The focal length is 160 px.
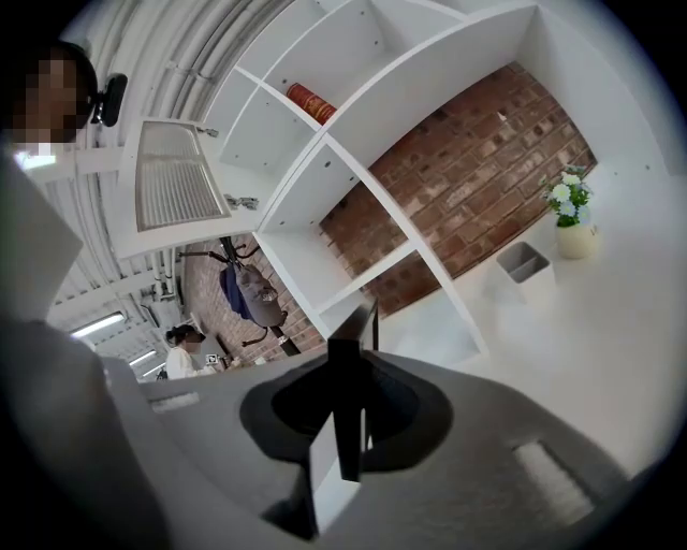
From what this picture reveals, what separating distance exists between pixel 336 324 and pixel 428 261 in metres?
0.268

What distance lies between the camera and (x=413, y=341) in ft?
1.441

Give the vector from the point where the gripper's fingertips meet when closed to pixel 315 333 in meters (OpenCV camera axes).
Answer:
(-0.169, 0.291, 0.772)

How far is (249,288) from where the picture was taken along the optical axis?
552mm

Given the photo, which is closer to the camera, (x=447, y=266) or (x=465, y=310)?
(x=465, y=310)

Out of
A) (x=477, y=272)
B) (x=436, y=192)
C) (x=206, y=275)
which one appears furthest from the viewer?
(x=206, y=275)

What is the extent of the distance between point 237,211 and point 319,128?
11.38 inches

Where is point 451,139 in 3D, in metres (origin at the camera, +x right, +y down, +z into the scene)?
(0.337, -0.429, 0.378)

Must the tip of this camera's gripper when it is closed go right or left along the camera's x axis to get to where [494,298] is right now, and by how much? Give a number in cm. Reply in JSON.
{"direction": "right", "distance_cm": 40.2}

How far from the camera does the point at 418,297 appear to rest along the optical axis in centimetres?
57.5

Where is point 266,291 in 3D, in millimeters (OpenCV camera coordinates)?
(-298, 71, 573)

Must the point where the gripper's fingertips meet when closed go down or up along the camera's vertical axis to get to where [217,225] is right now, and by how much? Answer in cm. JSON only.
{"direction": "up", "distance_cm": 16.3}

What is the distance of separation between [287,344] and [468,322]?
61.6 centimetres

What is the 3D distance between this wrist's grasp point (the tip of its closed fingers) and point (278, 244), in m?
0.374

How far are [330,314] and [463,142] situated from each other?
2.185 ft

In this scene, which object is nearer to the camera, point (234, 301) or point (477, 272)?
point (477, 272)

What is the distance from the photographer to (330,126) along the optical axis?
0.240m

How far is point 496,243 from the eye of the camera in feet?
1.347

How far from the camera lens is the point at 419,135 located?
41.7cm

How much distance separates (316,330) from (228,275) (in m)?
0.526

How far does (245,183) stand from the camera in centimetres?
44.8

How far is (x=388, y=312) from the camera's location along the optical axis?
0.645m

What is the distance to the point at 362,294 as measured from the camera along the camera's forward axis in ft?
1.885

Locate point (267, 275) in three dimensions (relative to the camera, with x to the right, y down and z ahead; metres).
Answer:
(-0.469, 0.017, 0.918)

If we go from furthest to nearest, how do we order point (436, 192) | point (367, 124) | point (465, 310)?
point (436, 192), point (367, 124), point (465, 310)

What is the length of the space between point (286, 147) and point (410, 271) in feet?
2.270

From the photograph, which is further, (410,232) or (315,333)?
(315,333)
